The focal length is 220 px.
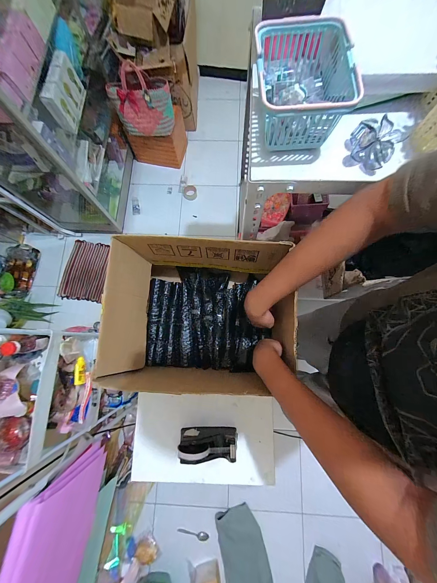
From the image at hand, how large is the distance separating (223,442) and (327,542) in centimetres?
116.9

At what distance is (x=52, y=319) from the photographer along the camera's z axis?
1394 millimetres

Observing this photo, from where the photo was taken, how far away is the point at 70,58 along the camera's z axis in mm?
905

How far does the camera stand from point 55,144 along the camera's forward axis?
0.85 metres

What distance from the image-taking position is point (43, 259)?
1.48 metres

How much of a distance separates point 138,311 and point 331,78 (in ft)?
1.91

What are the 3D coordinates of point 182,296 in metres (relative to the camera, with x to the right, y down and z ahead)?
(-0.109, 0.014, 0.664)

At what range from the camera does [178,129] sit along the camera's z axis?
1.48m

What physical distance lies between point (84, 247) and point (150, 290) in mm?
1109

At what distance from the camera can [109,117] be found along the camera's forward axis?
1288mm

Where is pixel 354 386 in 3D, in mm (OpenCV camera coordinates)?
(265, 185, 426)

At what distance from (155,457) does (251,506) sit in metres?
0.94

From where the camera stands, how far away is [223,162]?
5.361 ft

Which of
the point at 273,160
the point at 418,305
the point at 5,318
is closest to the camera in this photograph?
the point at 418,305

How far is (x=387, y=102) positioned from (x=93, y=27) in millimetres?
1428

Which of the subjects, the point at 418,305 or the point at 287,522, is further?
the point at 287,522

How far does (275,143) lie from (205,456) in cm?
68.2

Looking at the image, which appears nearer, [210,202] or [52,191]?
[52,191]

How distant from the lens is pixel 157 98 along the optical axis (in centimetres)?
114.4

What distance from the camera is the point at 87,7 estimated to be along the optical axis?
1028mm

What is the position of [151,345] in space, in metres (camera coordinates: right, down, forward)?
(-0.196, 0.159, 0.638)

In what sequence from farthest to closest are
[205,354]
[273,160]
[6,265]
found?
[6,265], [205,354], [273,160]
